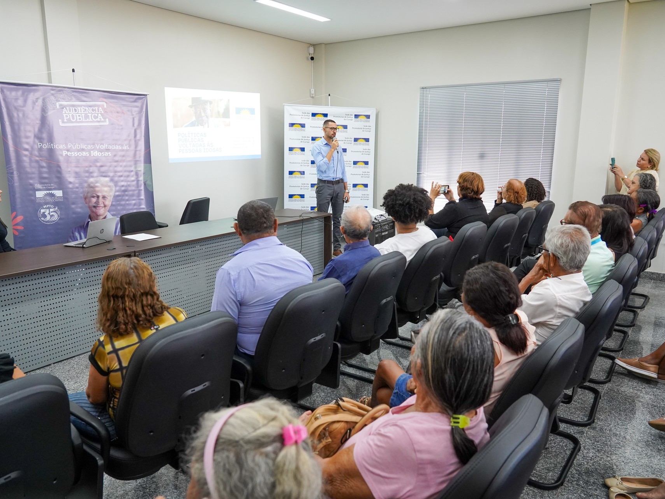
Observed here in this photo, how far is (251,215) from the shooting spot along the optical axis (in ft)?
7.62

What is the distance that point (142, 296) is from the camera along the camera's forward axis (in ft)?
5.48

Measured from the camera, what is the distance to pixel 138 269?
5.49ft

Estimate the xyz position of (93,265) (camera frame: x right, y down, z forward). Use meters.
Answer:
(-1.63, 0.11, 3.19)

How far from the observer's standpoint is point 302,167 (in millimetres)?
7025

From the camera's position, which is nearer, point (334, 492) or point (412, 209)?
point (334, 492)

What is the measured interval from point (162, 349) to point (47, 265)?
196cm

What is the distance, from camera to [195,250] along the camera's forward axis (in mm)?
3894

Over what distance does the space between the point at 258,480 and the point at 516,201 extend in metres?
4.26

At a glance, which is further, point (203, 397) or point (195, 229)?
point (195, 229)

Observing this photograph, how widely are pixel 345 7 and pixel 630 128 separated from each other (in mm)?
3537

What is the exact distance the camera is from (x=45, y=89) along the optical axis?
427cm

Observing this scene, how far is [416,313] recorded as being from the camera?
2.98 meters

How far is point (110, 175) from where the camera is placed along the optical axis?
4858 millimetres

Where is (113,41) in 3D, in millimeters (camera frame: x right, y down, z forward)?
(-2349, -2229, 5030)

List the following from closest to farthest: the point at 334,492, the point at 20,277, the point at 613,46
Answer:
1. the point at 334,492
2. the point at 20,277
3. the point at 613,46

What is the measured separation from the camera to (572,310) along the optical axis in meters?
2.12

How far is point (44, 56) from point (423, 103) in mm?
4704

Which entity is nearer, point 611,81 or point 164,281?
point 164,281

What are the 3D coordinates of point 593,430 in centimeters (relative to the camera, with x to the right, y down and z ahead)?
(136, 94, 245)

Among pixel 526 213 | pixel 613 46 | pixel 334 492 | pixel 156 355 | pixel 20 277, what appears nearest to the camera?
pixel 334 492

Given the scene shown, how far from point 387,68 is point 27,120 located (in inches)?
189

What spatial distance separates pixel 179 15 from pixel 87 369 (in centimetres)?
445
